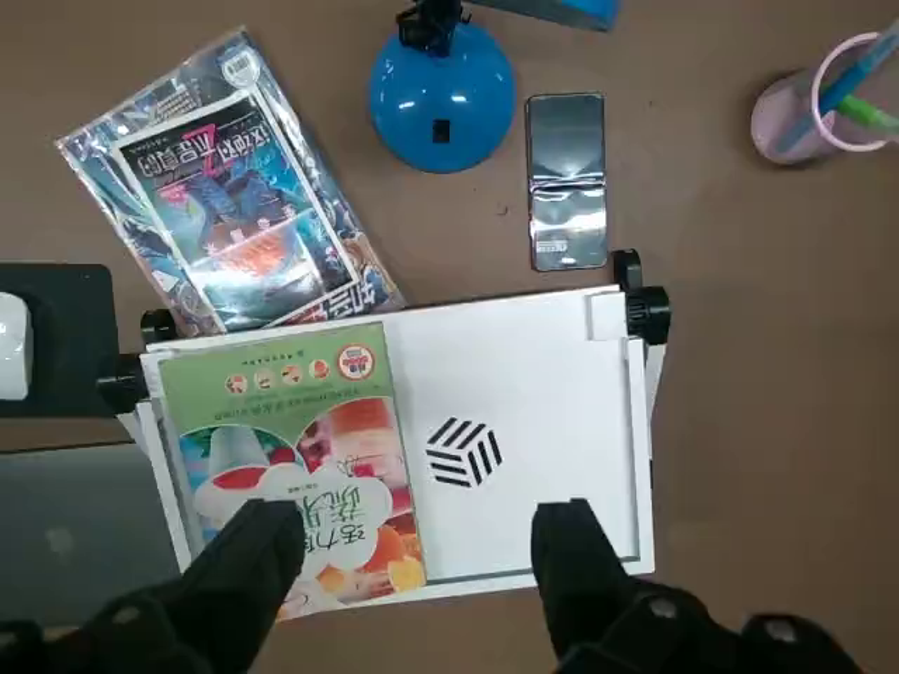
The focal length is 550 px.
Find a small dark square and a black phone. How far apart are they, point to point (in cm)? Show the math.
Small dark square: at (440, 131), depth ≈ 49.6 cm
Black phone: at (568, 179), depth ≈ 53.3 cm
Difference across the image ≈ 12.9 cm
Depth difference = 53.3 − 49.6 = 3.7 cm
Distance = √(difference across the image² + depth difference²) = √(12.9² + 3.7²) = 13.4 cm
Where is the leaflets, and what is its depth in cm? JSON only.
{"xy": [238, 195], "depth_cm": 51.4}
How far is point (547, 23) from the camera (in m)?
0.51
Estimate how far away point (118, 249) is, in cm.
54.5
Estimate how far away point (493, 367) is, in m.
0.46
